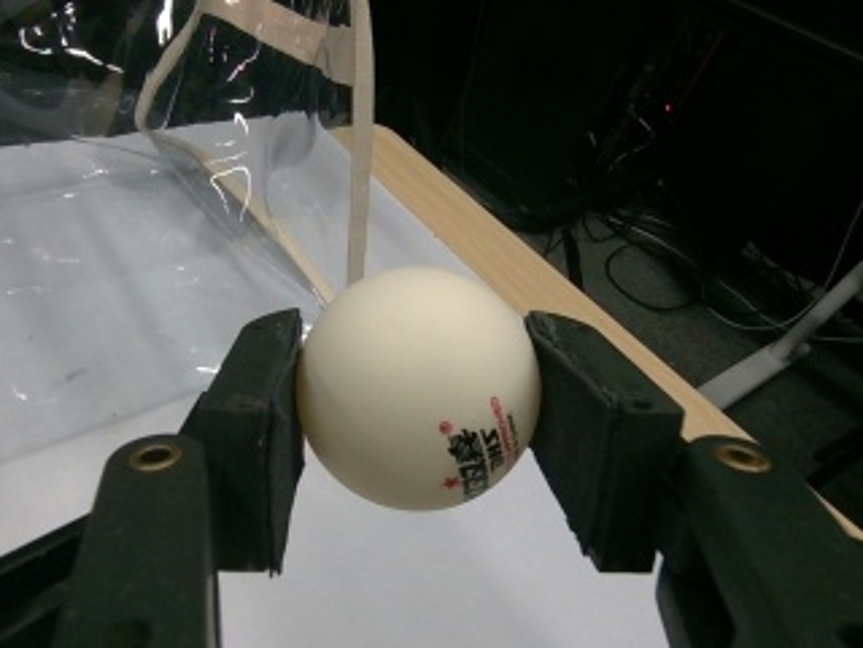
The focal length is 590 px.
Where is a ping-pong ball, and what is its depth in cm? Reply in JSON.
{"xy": [416, 376], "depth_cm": 8.2}
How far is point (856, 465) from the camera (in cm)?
122.8
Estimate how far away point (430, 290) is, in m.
0.090
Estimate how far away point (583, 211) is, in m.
1.693
